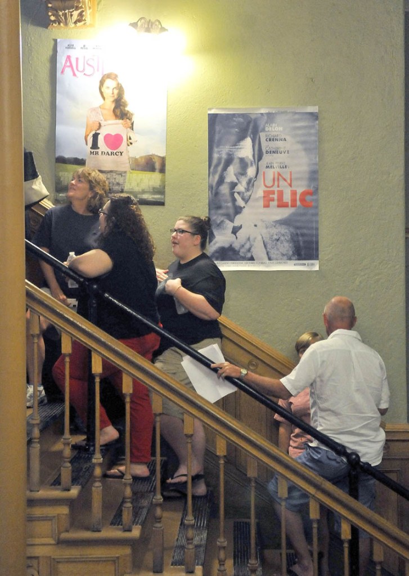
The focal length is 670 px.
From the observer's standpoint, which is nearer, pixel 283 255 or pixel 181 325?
pixel 181 325

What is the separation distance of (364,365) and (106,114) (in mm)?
2241

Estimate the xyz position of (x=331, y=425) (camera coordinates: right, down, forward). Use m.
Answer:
(0.62, 0.67, 3.26)

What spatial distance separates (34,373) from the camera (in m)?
2.72

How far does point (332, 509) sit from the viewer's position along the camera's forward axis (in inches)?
110

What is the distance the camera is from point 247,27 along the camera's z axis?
4.18 metres

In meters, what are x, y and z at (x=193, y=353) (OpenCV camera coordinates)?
(-0.05, 0.31, 3.11)

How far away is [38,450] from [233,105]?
2513 mm

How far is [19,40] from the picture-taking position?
247cm

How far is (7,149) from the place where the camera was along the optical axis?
2430 mm

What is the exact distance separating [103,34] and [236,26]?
2.75ft

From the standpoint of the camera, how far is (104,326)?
3.26 meters

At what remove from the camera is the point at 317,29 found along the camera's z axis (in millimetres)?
4188

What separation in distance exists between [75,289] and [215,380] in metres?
1.10

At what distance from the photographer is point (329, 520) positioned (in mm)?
3783

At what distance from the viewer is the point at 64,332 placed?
8.96 feet

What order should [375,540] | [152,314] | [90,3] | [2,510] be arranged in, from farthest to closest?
[90,3]
[152,314]
[375,540]
[2,510]

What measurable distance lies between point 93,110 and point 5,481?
256 cm

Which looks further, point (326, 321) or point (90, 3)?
point (90, 3)

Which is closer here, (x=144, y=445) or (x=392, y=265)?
(x=144, y=445)

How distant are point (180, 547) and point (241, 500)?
128cm

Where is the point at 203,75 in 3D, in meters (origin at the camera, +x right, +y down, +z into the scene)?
(-0.01, -1.34, 4.21)

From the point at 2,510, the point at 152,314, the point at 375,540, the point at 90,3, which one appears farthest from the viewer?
the point at 90,3
